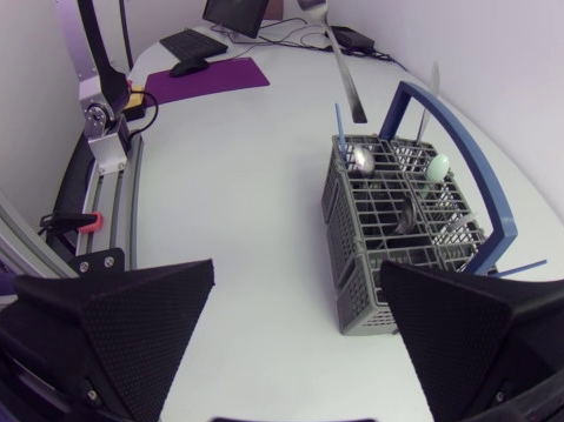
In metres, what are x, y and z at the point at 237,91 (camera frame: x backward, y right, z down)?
(-0.630, -0.118, -0.305)

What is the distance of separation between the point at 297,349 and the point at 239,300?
0.090 meters

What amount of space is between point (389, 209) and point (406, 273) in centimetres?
18.4

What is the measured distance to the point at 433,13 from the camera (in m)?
0.610

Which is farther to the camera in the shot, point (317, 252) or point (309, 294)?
point (317, 252)

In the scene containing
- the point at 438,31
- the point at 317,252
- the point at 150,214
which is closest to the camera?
the point at 317,252

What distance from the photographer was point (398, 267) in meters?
0.088

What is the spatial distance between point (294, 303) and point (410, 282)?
245 mm

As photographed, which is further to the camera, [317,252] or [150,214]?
[150,214]

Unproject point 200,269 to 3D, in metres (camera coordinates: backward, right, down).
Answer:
(-0.093, -0.030, 0.021)

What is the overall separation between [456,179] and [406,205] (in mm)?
324

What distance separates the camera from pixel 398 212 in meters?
0.244

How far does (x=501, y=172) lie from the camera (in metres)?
0.489

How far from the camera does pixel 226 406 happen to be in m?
0.226

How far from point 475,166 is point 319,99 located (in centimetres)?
53.2

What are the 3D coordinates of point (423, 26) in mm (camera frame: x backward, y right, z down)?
(-680, 490, -652)

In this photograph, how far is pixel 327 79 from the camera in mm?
705

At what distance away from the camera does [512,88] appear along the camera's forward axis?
46.2 centimetres

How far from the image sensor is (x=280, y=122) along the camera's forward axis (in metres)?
0.542

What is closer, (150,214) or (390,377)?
(390,377)

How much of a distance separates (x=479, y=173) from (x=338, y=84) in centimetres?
63.7

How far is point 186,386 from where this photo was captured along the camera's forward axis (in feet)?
0.773

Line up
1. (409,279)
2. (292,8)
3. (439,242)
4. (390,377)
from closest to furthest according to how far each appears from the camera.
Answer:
1. (409,279)
2. (439,242)
3. (390,377)
4. (292,8)
